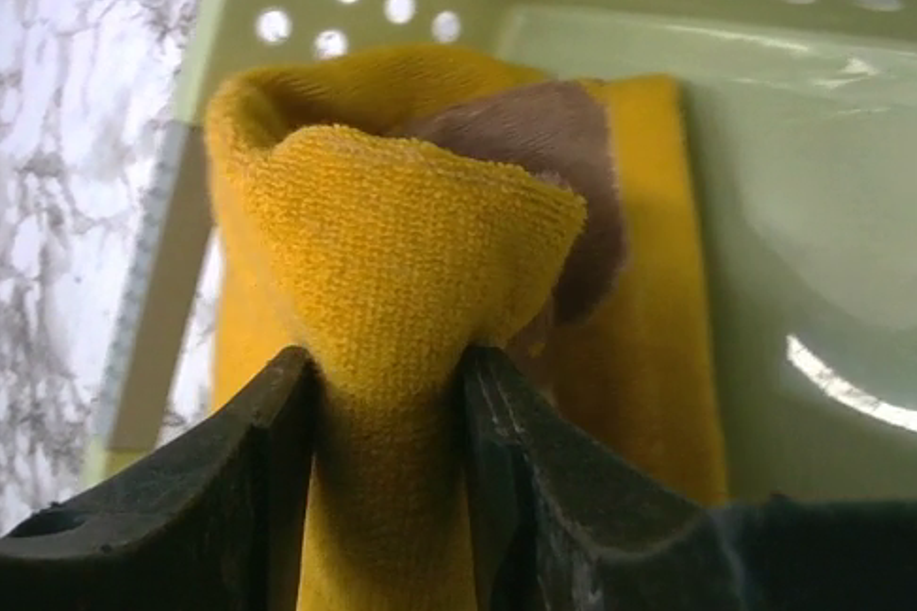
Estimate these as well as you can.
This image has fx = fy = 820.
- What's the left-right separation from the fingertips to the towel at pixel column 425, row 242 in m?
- Right by 0.006 metres
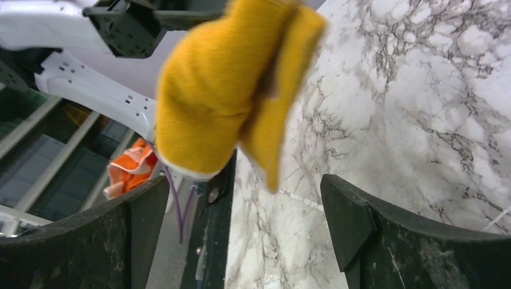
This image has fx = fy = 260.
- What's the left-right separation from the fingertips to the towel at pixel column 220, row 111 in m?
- Left by 0.013 metres
